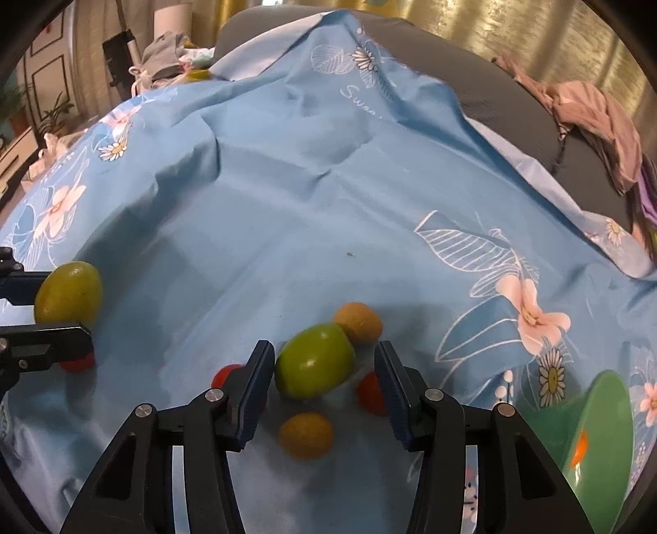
| measured depth of the spot at column 276, row 335 (mm) | 143 |
| dist the spot at column 332, row 85 to the spot at column 352, row 404 (mm) | 448 |
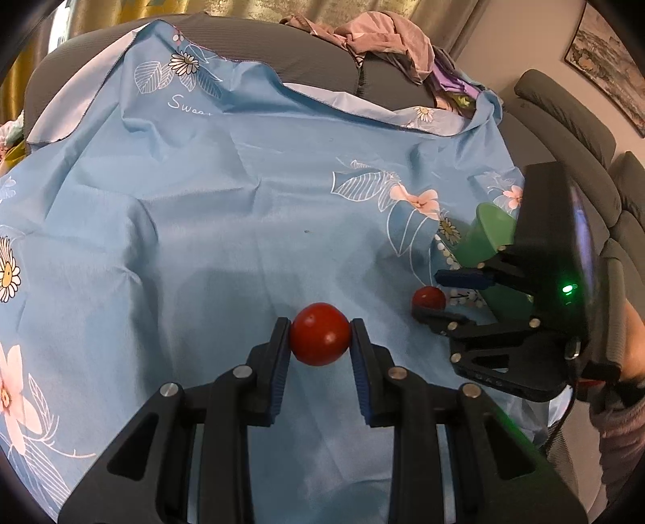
| measured depth of the spot at column 462, row 168 (mm) | 612 |
| dist the spot at column 460, row 128 to the spot at column 342, row 396 (mm) | 728 |
